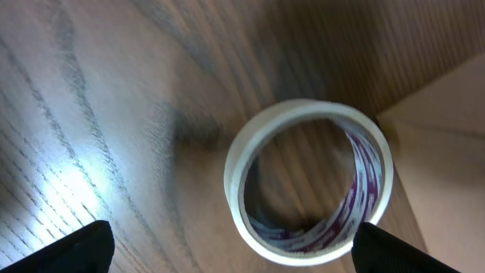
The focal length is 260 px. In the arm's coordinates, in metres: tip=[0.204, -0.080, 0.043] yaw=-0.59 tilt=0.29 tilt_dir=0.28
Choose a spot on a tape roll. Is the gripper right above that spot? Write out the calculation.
Tape roll: at (294, 248)
Where the gripper would land: (210, 179)
Error right in the image ≈ 0.044 m
Error up in the image ≈ -0.037 m
Image right, in the arm's axes = (cos(yaw), sin(yaw)) = (cos(-0.59), sin(-0.59)) = (0.831, -0.556)
Image up, in the arm's axes = (-sin(yaw), cos(yaw)) = (0.556, 0.831)
Move = error right × image right + error up × image up = 0.044 × (0.831, -0.556) + (-0.037) × (0.556, 0.831) = (0.016, -0.055) m
New position = tip + move = (0.204, -0.080) + (0.016, -0.055) = (0.220, -0.135) m
Length of the move = √(0.016² + (-0.055)²) = 0.057 m
Lined up (within 0.02 m)? 0.057 ≥ 0.02, so no
